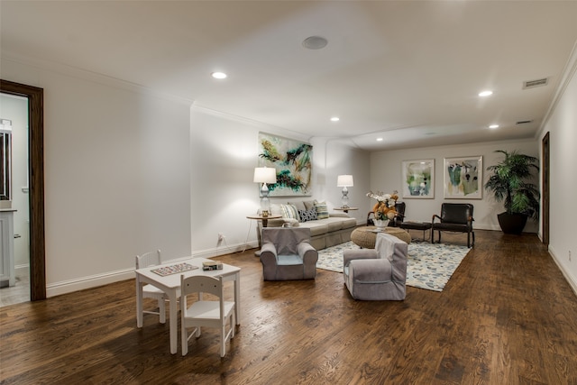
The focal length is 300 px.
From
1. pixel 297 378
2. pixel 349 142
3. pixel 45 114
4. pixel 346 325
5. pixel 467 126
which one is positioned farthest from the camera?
pixel 349 142

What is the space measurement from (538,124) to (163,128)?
752 centimetres

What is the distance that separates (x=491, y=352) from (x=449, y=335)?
1.01 feet

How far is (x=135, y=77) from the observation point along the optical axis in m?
3.69

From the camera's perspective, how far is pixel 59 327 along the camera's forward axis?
2588 mm

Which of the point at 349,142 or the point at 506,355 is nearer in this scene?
the point at 506,355

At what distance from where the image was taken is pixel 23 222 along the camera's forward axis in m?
4.57

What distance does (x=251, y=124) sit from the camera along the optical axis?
594 cm

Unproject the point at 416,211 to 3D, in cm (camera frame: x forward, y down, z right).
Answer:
(989, 63, 427)

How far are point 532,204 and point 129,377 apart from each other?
9132mm

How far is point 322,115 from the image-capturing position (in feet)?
18.2

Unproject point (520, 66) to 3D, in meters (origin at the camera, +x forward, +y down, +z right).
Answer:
(3.30, -1.41, 2.60)

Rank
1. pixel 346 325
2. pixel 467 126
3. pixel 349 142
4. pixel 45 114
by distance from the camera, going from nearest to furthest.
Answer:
1. pixel 346 325
2. pixel 45 114
3. pixel 467 126
4. pixel 349 142

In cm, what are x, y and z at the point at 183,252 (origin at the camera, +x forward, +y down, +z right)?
(457, 94, -163)

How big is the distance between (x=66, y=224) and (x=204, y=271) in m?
2.08

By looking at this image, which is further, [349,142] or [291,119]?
[349,142]

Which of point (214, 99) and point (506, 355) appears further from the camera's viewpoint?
point (214, 99)

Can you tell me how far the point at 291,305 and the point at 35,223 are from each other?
288 centimetres

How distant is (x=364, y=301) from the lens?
3.20 m

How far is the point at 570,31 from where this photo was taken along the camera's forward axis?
2570mm

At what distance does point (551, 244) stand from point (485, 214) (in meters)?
3.37

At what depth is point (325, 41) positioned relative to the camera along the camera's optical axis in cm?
274

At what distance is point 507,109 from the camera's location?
5113 mm
